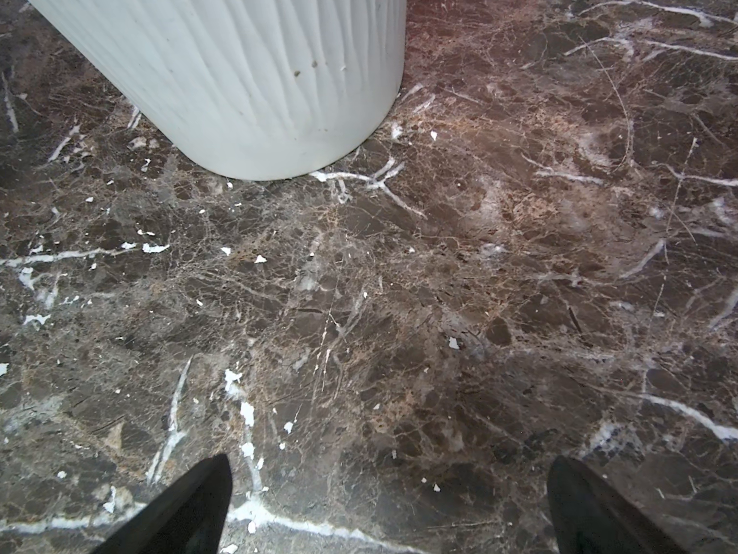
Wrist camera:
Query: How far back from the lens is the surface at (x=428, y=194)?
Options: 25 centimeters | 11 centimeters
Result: 25 centimeters
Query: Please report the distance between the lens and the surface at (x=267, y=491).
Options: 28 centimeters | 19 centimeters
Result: 19 centimeters
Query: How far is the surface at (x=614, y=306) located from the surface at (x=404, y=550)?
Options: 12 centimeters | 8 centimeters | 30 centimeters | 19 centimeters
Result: 19 centimeters
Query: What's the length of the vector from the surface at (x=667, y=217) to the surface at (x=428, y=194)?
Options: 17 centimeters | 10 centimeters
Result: 17 centimeters
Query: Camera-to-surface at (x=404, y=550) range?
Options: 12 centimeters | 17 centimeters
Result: 17 centimeters
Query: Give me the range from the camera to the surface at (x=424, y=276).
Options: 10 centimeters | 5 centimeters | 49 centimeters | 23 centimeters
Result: 23 centimeters
